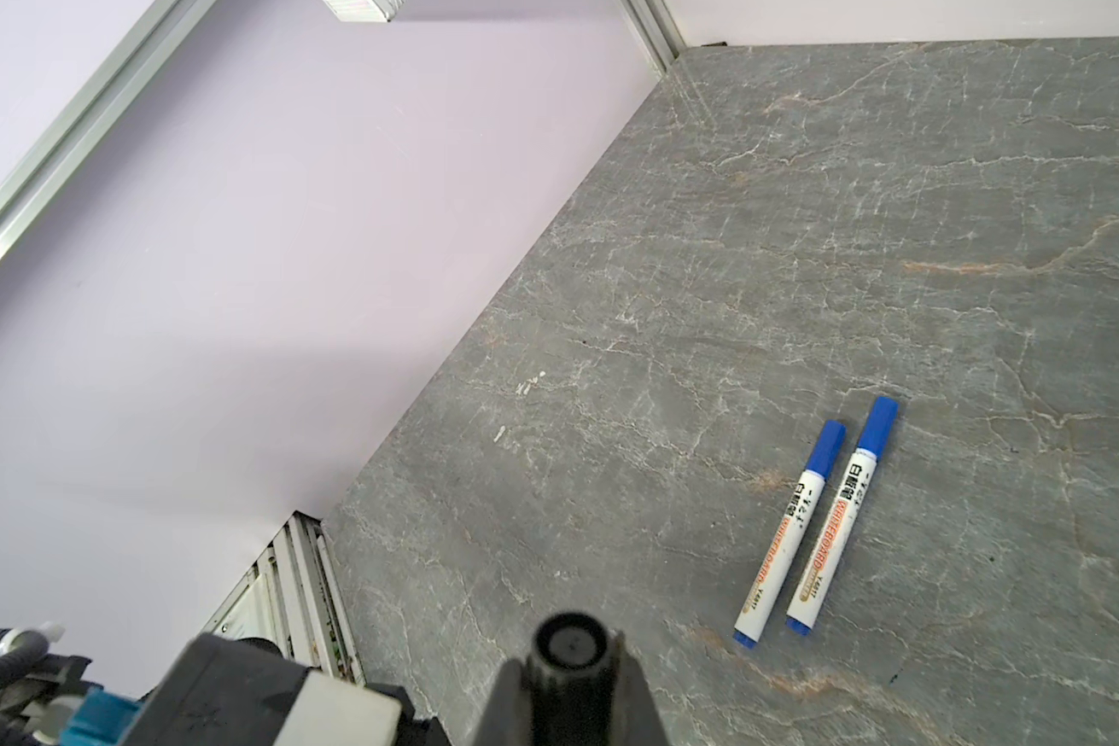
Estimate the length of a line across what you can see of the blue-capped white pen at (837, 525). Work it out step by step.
True size ~ 13.9 cm
Edge pixels: (795, 630), (889, 398)
Size in pixels = sqrt((889 - 795)**2 + (630 - 398)**2) = 250 px
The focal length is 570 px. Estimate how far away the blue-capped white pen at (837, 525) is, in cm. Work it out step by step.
Distance from the camera = focal length * true size / size in pixels = 570 * 13.9 / 250 = 31.7 cm
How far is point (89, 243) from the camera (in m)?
0.518
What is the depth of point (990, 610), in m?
0.279
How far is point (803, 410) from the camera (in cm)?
38.6
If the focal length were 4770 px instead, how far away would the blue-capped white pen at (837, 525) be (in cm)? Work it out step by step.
Distance from the camera = focal length * true size / size in pixels = 4770 * 13.9 / 250 = 265.2 cm
